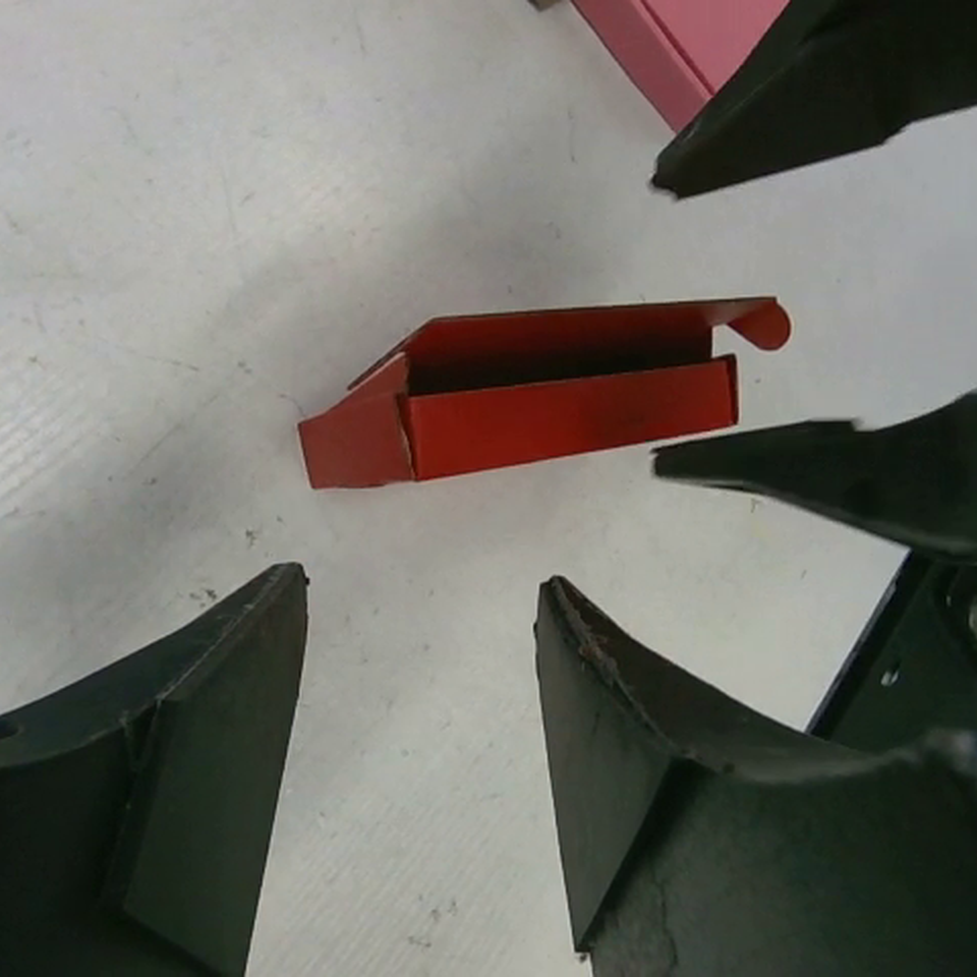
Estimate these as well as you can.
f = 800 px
(1) how far left or right do the fingers have to go to be in line with the pink box at column 678, row 49
Measure in m.
Solution: 0.102 to the right
(2) Hey, is the red box at column 465, row 406 within 0.04 m of your fingertips right now? Reply YES or NO.
Solution: NO
(3) Along the gripper's forward direction, how far do the fingertips have left to the pink box at column 678, row 49 in m? Number only.
Solution: 0.288
